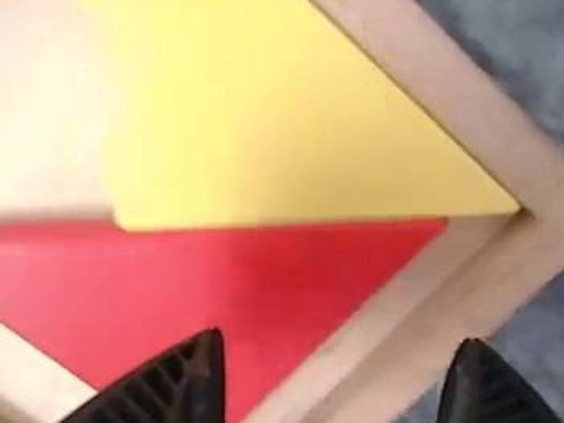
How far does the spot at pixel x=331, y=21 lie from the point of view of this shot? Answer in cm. ~11.1 cm
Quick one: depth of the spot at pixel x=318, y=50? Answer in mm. ~112 mm
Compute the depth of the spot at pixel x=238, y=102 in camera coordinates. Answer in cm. ~11.5 cm
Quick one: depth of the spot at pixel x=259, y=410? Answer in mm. ~143 mm
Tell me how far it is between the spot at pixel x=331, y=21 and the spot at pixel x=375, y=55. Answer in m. ~0.008 m
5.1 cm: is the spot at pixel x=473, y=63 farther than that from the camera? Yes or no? yes
